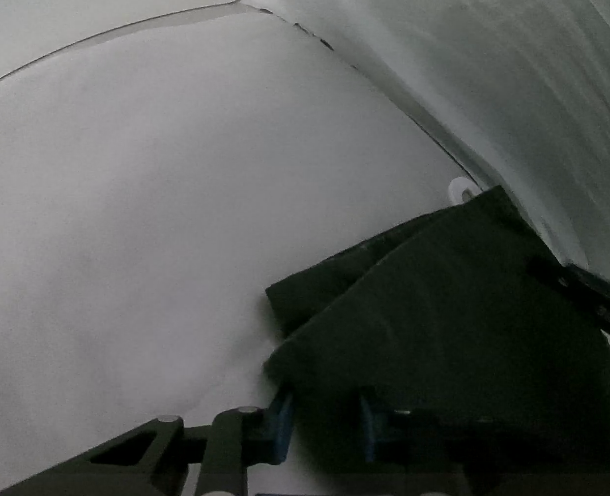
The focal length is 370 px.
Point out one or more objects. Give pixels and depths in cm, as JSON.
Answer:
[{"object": "pale table", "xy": [120, 226], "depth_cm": 14.6}, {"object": "dark trousers", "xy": [450, 324], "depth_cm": 16.9}, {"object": "white draped backdrop", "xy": [548, 98], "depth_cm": 25.3}]

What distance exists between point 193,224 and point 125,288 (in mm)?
43

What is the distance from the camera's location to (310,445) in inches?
4.98

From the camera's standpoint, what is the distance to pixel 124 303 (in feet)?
0.428

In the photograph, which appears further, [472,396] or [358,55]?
[358,55]

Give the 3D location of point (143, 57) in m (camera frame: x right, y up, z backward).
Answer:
(-0.111, 0.135, -0.211)

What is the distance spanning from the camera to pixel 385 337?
0.491ft

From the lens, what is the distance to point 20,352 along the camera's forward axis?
105mm

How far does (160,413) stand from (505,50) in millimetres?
358

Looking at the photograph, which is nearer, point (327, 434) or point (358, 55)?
point (327, 434)

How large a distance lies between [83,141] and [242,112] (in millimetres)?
94

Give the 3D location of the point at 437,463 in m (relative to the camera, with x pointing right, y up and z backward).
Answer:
(0.028, -0.044, -0.063)

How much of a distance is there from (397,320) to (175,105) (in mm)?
170

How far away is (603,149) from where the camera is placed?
234 mm

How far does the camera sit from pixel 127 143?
0.170m

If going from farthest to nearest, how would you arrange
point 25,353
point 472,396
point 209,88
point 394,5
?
point 394,5 > point 209,88 > point 472,396 > point 25,353

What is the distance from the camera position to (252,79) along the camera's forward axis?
230 millimetres

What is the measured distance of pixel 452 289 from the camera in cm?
18.1
